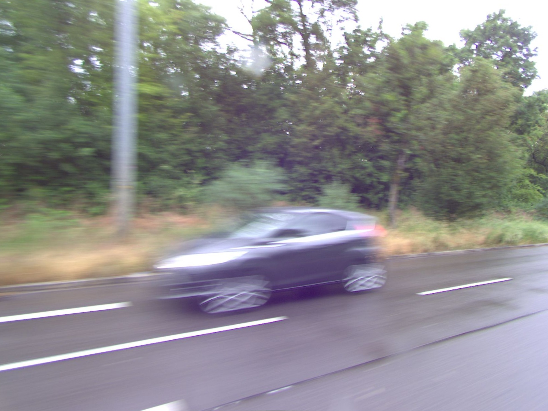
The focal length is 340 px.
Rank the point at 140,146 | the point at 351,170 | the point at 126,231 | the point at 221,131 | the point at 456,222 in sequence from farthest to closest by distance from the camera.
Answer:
the point at 351,170 > the point at 221,131 > the point at 140,146 > the point at 456,222 > the point at 126,231

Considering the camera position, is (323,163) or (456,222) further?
(323,163)

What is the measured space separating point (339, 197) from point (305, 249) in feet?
19.0

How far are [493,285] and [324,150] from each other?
41.4 feet

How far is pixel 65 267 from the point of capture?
6190 mm

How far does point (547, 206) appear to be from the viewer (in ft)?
62.3

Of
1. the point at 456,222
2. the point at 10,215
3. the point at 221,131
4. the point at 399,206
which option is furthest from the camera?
the point at 399,206

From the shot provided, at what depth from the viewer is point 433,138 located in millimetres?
13043

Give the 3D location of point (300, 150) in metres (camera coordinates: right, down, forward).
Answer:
(1.37, -2.76, 17.56)

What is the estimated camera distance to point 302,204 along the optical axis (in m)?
18.3

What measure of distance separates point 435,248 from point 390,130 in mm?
4159

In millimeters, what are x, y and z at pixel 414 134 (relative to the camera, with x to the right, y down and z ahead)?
(5259, -2526, 12521)

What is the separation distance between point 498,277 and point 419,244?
3810 millimetres

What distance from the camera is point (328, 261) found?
5.41 metres

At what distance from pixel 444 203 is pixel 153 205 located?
39.3ft

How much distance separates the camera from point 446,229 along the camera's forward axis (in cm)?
1303

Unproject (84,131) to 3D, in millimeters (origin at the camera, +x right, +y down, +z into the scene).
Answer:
(-6857, -2559, 12296)

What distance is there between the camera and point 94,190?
42.5 ft

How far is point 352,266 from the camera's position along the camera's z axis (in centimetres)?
577

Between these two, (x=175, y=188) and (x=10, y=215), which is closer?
(x=10, y=215)

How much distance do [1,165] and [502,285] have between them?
565 inches

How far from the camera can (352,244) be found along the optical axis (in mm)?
5646

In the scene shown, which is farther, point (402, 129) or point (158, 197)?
point (158, 197)
